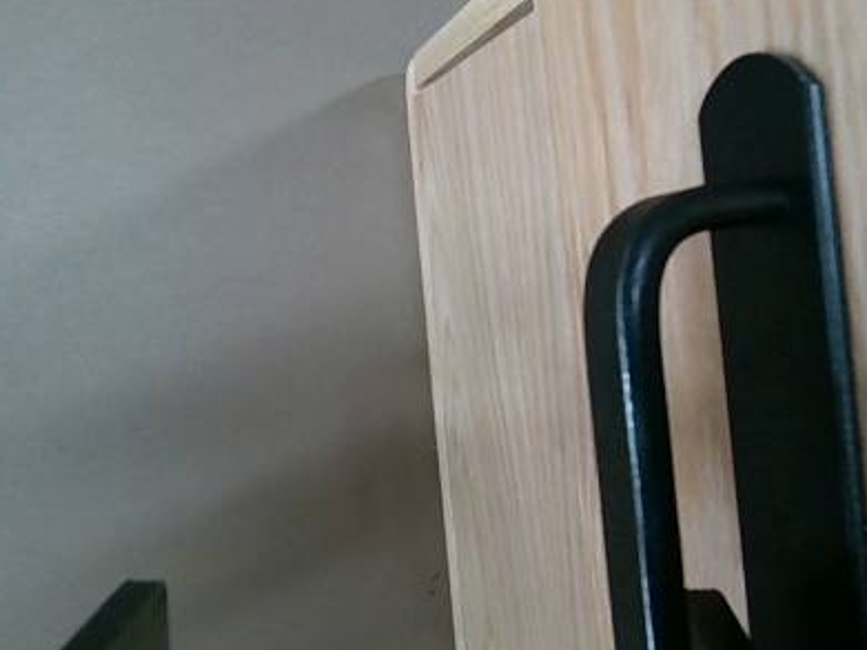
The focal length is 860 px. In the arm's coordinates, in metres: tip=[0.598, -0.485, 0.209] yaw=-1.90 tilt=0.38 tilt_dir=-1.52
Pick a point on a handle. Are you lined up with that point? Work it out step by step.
Handle: at (639, 491)
Where the gripper would land: (268, 393)
Offset right in the picture ≈ 0.023 m
Offset up in the picture ≈ 0.020 m (measured parallel to the ground, though from here the point appears below the landing spot)
Picture right, in the arm's axes = (cos(yaw), sin(yaw)) = (cos(-1.90), sin(-1.90)) = (-0.323, -0.946)
Picture up, in the arm's axes = (-sin(yaw), cos(yaw)) = (0.946, -0.323)
Move = offset right × picture right + offset up × picture up = 0.023 × (-0.323, -0.946) + 0.020 × (0.946, -0.323) = (0.011, -0.028) m
New position = tip + move = (0.598, -0.485) + (0.011, -0.028) = (0.609, -0.513) m
Length of the move = √(0.011² + (-0.028)²) = 0.030 m
Lined up (within 0.02 m)? 0.030 ≥ 0.02, so no
